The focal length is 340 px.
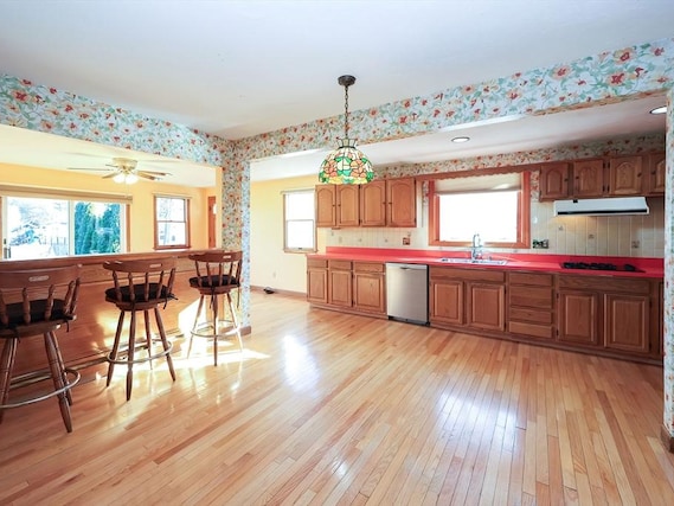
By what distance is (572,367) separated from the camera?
320cm

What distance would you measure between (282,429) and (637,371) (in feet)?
10.7

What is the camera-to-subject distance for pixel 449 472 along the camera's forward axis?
179cm

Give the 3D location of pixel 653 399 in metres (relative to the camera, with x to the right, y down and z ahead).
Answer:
(2.37, 1.10, 2.57)

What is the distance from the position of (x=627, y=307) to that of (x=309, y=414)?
3.26 meters

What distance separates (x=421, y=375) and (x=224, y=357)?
6.21ft

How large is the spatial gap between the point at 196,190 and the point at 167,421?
6.57 meters

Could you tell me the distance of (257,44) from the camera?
6.58 feet

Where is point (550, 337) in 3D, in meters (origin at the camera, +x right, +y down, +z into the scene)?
(2.33, 0.92, 3.73)

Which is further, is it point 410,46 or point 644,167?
point 644,167

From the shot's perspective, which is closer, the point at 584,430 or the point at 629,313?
the point at 584,430

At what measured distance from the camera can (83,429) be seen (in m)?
2.12

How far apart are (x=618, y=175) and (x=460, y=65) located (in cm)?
256

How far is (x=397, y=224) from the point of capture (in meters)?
5.01

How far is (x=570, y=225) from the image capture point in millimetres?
4144

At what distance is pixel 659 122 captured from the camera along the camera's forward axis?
11.0 feet

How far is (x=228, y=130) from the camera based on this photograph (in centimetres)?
366

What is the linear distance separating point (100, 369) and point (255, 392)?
1.46m

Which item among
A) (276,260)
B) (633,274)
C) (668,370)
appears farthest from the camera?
(276,260)

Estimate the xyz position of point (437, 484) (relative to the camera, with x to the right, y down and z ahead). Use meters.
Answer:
(0.50, 1.16, 1.70)

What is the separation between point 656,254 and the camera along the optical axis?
3.74m

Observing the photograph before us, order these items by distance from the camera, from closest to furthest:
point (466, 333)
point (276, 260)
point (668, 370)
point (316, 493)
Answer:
1. point (316, 493)
2. point (668, 370)
3. point (466, 333)
4. point (276, 260)
